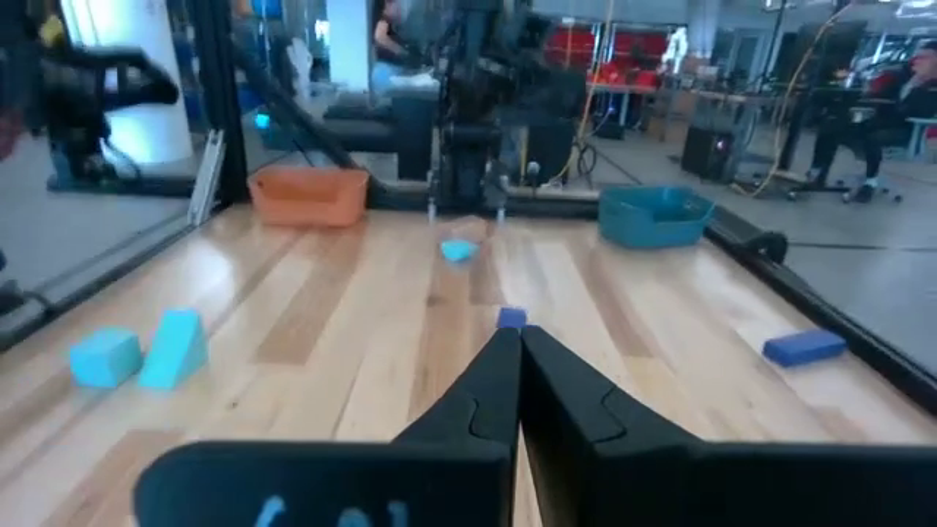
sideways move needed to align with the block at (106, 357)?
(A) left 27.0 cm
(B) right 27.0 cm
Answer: A
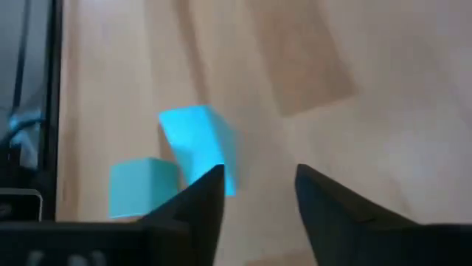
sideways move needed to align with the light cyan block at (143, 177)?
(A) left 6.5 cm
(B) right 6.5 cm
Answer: A
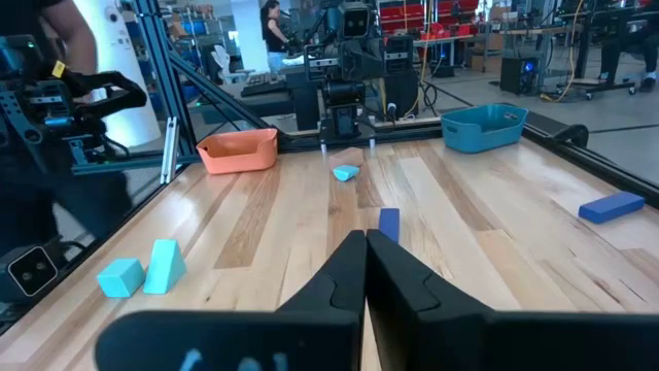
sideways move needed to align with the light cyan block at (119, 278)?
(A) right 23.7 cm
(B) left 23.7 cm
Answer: B
